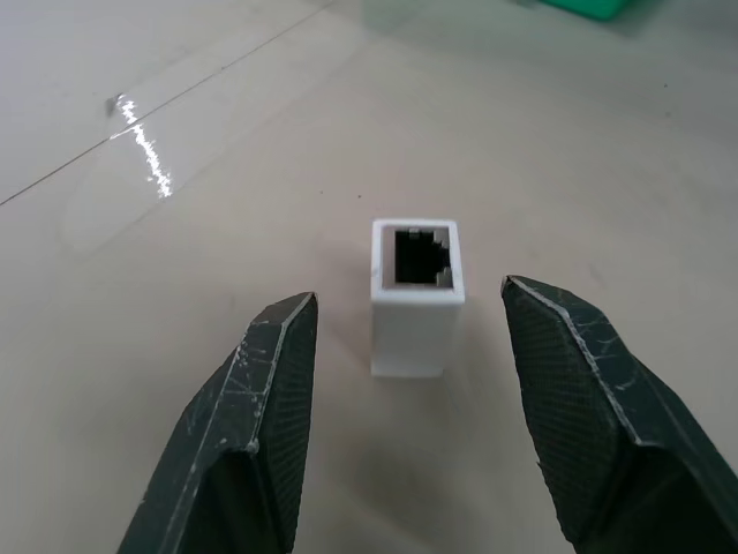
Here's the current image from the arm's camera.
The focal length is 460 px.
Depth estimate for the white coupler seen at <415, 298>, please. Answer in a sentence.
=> The camera sees the white coupler seen at <415, 298> at a depth of 82 millimetres.
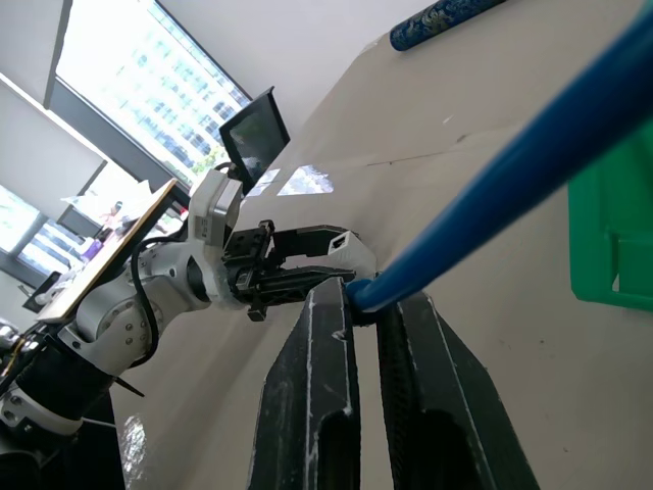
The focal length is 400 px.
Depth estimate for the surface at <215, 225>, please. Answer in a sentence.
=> The camera sees the surface at <215, 225> at a depth of 282 millimetres.
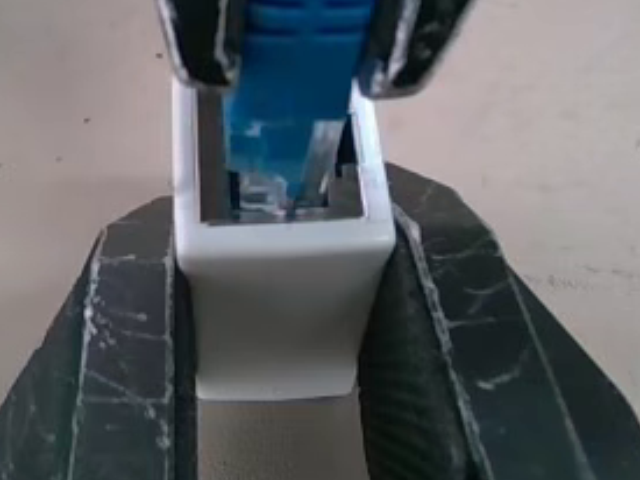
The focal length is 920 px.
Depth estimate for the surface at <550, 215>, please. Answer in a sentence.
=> The camera sees the surface at <550, 215> at a depth of 111 millimetres.
